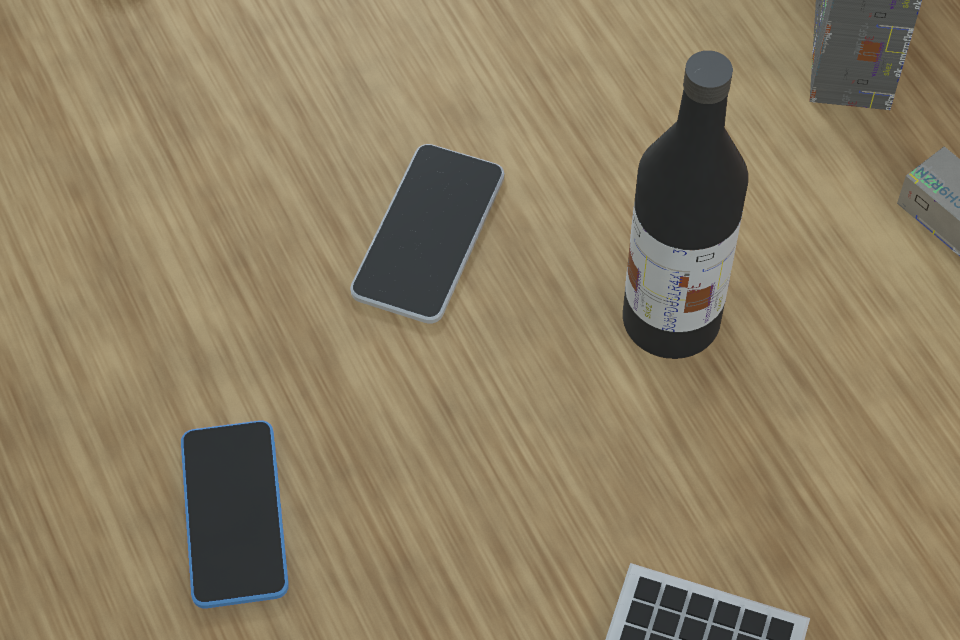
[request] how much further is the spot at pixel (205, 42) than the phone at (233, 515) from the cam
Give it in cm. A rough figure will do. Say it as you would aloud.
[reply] twenty-four centimetres
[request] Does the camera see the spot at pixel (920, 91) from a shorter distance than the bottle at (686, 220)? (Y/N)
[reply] N
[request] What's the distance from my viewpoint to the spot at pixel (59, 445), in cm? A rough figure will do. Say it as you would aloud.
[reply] one hundred thirty-nine centimetres
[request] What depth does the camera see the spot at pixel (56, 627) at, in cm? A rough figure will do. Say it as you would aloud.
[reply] one hundred thirty-one centimetres
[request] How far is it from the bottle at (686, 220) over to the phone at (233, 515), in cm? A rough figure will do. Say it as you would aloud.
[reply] thirty-nine centimetres
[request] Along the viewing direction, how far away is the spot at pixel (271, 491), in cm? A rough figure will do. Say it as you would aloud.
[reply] one hundred thirty-six centimetres
